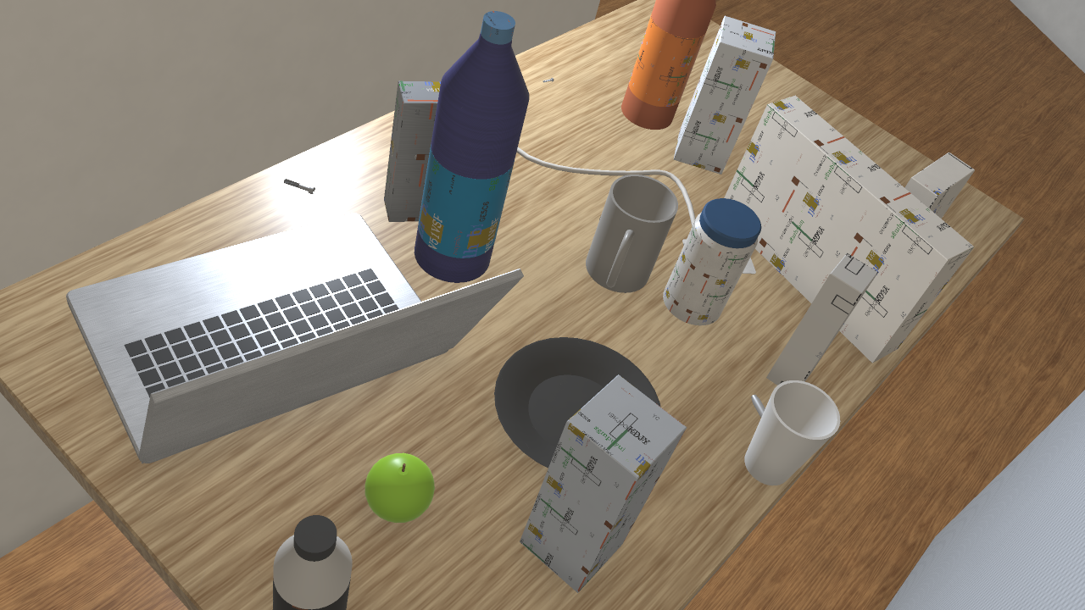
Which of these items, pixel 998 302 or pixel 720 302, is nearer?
pixel 720 302

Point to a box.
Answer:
[599,480]

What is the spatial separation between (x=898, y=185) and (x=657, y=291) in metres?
0.295

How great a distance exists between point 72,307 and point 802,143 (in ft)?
2.628

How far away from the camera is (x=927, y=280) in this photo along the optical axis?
1053 millimetres

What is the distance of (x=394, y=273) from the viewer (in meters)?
1.074

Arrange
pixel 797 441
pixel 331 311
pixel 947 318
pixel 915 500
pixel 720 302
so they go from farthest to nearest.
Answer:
1. pixel 947 318
2. pixel 915 500
3. pixel 720 302
4. pixel 331 311
5. pixel 797 441

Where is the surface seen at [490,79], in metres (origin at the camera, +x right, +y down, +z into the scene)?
(-0.049, -0.212, 0.919)

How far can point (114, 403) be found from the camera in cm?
90.2

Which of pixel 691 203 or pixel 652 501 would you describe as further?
pixel 691 203

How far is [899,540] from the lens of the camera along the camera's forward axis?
1.798 meters

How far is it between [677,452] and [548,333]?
0.193 metres

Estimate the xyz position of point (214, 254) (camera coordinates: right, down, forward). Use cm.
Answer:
(-34.7, -5.3, 103.8)

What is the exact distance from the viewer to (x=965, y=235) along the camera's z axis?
1360 mm

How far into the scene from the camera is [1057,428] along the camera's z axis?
145.3 cm

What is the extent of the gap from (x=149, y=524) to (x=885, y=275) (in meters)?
0.796

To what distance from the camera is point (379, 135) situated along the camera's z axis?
1.241 m

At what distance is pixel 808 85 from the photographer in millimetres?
1536
